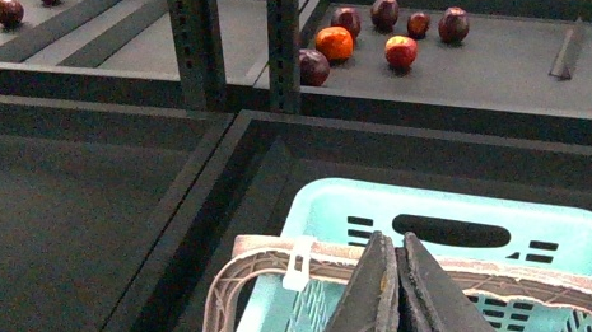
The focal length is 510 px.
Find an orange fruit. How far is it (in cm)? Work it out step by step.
Location: (334, 41)
Edges: (316, 44), (353, 44)
Apparent span = 353 − 316 = 37 px
True span ≈ 8.8 cm
Depth = focal length × true span / apparent span = 510 × 8.8 / 37 = 121.3 cm
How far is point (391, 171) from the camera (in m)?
0.831
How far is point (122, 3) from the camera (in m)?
1.621
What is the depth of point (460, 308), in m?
0.077
